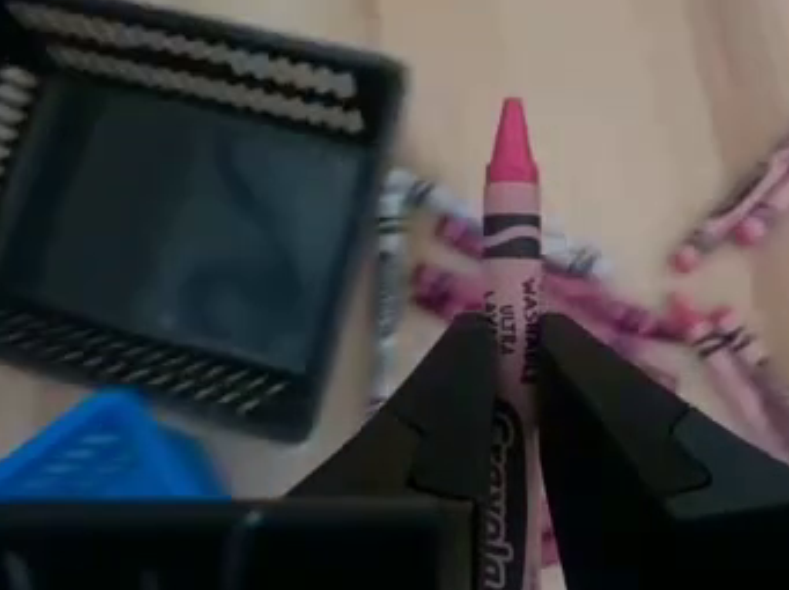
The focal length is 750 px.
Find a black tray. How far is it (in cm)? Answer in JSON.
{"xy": [100, 220], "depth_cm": 26.7}
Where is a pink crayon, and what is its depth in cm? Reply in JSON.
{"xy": [512, 181], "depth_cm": 10.4}
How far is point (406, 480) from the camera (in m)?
0.061
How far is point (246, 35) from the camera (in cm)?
22.7
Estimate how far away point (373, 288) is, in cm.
25.6
